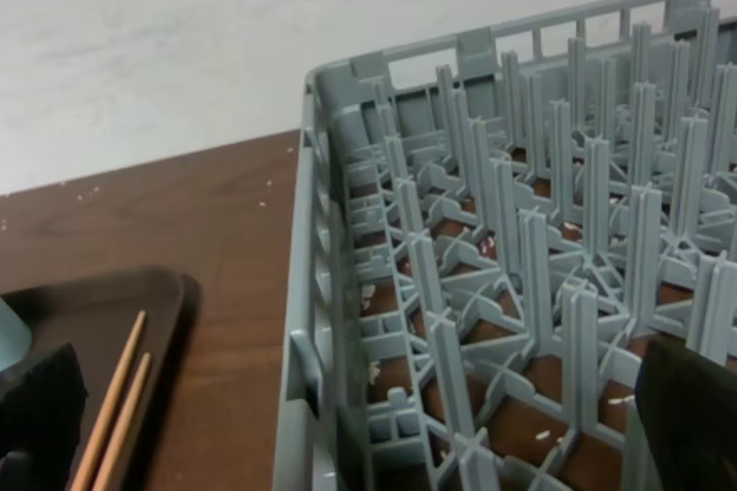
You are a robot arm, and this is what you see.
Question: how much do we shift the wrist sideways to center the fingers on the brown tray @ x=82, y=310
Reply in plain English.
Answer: 21.1 centimeters left, more or less.

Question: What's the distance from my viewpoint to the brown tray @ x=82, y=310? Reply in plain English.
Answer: The depth is 40.4 centimeters.

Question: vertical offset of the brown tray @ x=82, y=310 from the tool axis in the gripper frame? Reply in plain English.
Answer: It's 18.0 centimeters down.

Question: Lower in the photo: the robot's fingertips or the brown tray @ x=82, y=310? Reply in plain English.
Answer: In the photo, the robot's fingertips appear lower than the brown tray @ x=82, y=310.

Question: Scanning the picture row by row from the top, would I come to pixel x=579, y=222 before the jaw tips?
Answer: Yes.

